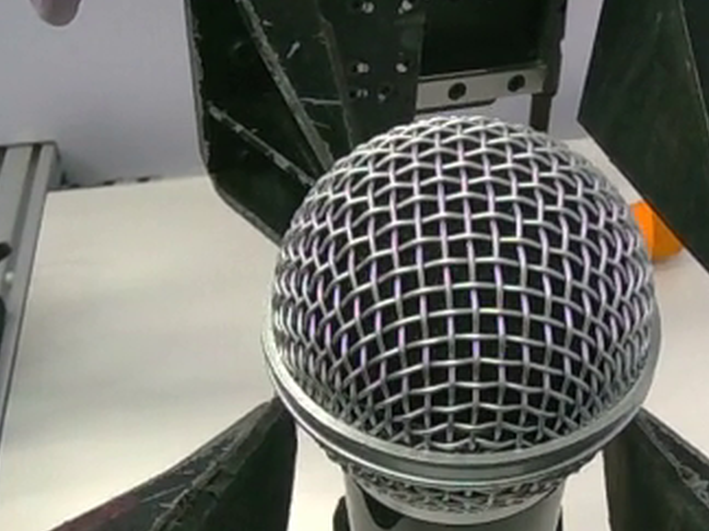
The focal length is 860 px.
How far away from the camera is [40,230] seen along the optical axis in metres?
0.734

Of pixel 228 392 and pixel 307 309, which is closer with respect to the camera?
pixel 307 309

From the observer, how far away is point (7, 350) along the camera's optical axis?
2.063 ft

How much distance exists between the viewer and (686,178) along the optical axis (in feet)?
0.712

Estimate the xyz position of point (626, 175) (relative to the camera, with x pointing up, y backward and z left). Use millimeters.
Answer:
(26, -242, -79)

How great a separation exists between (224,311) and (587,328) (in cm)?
56.9

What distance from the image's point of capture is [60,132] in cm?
82.4

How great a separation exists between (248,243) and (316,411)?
609 millimetres

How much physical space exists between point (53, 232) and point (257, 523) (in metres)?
0.654

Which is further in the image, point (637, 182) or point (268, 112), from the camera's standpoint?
point (637, 182)

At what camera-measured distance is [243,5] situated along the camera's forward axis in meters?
0.181

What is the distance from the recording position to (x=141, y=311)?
657 millimetres

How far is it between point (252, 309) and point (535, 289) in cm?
56.6

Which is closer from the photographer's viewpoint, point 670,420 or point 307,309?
point 307,309

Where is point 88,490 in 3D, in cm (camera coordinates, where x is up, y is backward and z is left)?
(-13.7, -53.9, 16.0)

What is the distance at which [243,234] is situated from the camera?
718mm

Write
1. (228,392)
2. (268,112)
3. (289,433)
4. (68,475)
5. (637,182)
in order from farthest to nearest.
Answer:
1. (228,392)
2. (68,475)
3. (637,182)
4. (268,112)
5. (289,433)

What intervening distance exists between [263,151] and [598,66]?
0.343 feet

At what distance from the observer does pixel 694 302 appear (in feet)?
2.075

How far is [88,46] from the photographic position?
30.53 inches

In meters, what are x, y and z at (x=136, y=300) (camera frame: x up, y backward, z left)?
(-0.027, -0.665, 0.160)

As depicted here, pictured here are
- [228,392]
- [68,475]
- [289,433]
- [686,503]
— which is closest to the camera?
[686,503]
